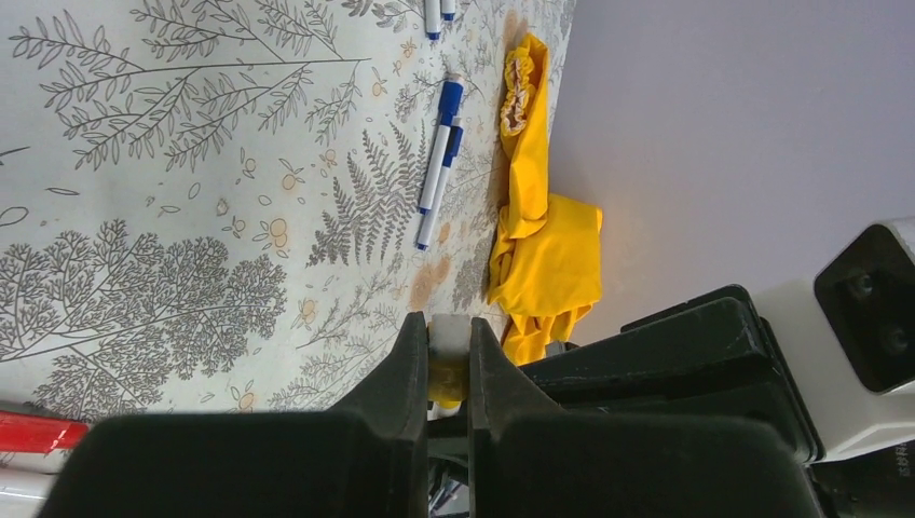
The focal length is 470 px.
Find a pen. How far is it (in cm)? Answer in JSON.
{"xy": [452, 86], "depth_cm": 35.8}
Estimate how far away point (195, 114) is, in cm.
18.2
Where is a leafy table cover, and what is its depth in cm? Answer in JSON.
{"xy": [217, 275], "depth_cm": 21.1}
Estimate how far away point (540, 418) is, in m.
0.034
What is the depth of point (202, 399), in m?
0.222
